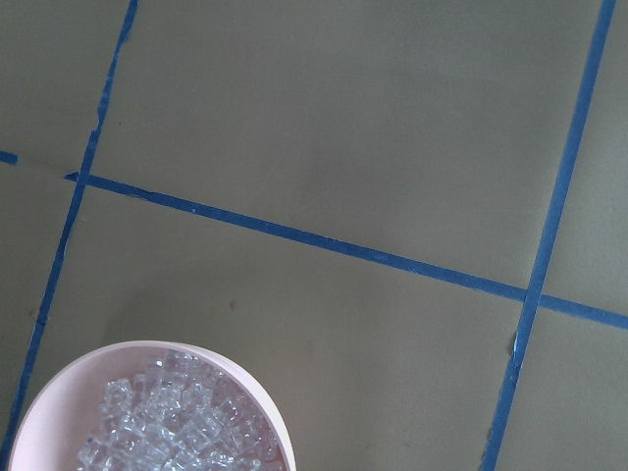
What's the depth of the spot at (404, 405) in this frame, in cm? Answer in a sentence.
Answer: From the viewpoint of this photo, the spot at (404, 405) is 36.6 cm away.
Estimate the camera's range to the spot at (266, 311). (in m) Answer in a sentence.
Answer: Measured from the camera, the spot at (266, 311) is 0.387 m away.
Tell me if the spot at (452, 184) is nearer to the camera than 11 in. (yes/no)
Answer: no
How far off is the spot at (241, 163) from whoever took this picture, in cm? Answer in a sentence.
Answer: Looking through the camera, the spot at (241, 163) is about 39.9 cm away.
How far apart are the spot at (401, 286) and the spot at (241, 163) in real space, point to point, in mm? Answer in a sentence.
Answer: A string stretched from the spot at (401, 286) to the spot at (241, 163) would measure 173 mm.
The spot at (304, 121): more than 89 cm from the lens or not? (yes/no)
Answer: no
